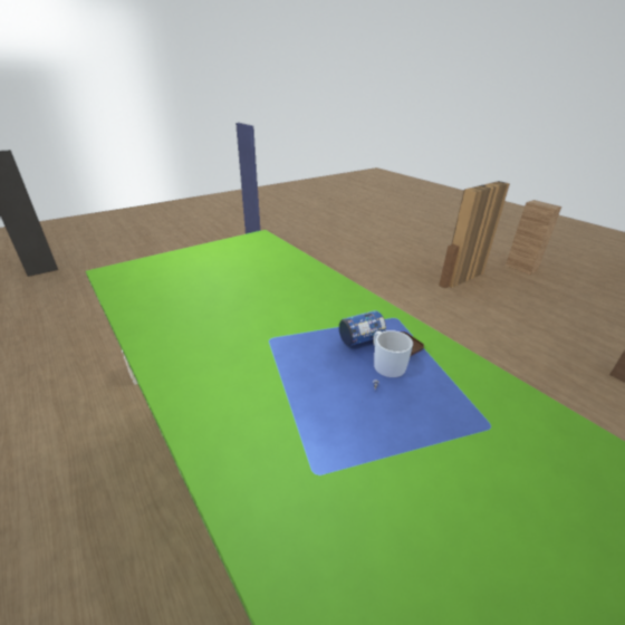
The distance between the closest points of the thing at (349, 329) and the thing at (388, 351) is 0.7 inches.
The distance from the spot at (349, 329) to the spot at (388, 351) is 5.4 inches.
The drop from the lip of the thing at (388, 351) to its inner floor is 3.0 inches.
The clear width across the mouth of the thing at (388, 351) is 3.2 inches.
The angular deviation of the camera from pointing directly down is 57°.
